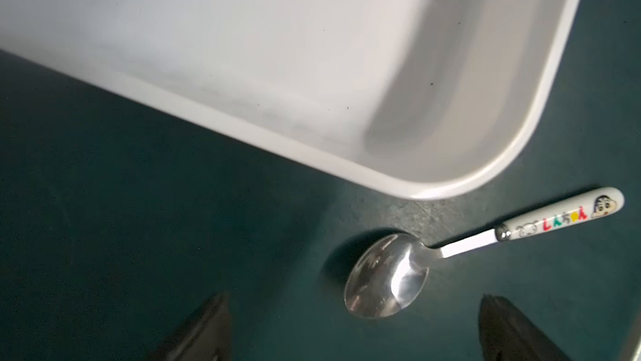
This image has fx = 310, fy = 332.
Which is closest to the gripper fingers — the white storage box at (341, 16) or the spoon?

The spoon

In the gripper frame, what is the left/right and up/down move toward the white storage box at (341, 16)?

1.0 cm to the left; 6.9 cm up

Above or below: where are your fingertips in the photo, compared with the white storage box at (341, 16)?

Below

